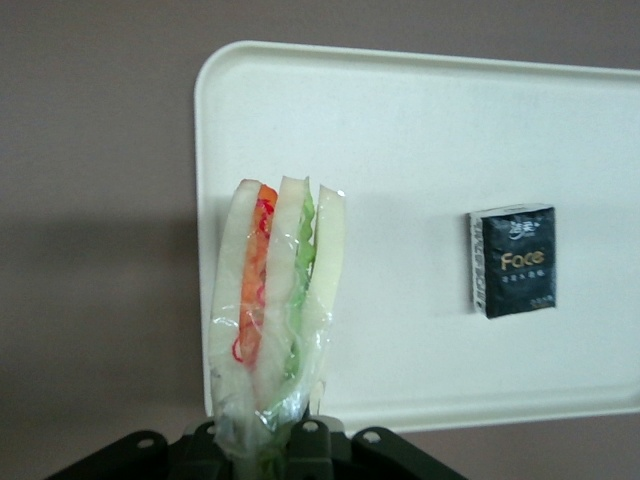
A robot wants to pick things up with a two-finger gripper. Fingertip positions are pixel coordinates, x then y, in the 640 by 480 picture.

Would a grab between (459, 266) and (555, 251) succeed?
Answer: Yes

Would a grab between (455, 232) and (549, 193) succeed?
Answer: Yes

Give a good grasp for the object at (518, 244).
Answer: [[452, 264], [561, 256]]

